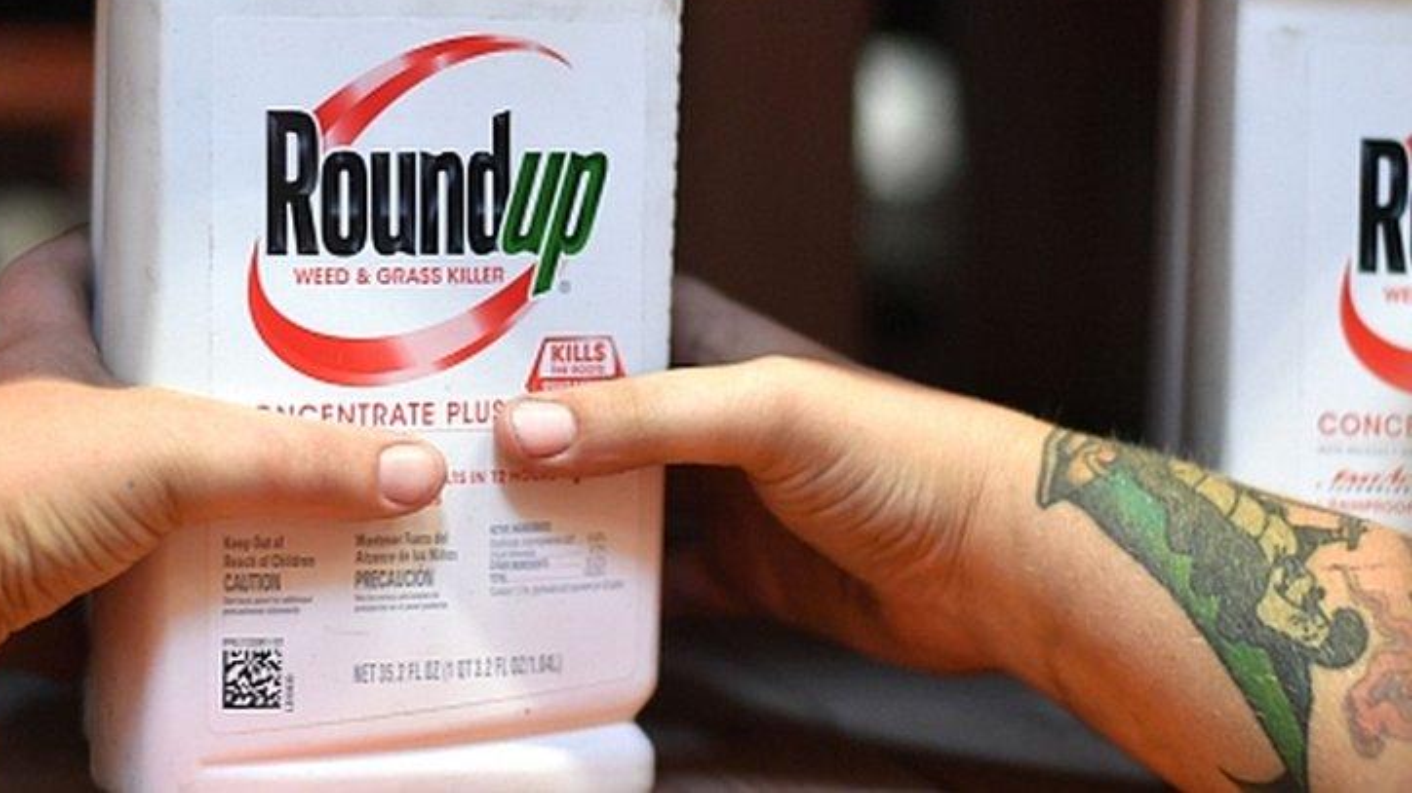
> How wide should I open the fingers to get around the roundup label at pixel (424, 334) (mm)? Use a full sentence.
The true width of the roundup label at pixel (424, 334) is 94 millimetres.
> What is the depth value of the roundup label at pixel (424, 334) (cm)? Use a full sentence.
The distance between the lens and the roundup label at pixel (424, 334) is 79.6 centimetres.
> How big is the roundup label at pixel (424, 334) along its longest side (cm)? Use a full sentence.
The length of the roundup label at pixel (424, 334) is about 14.4 centimetres.
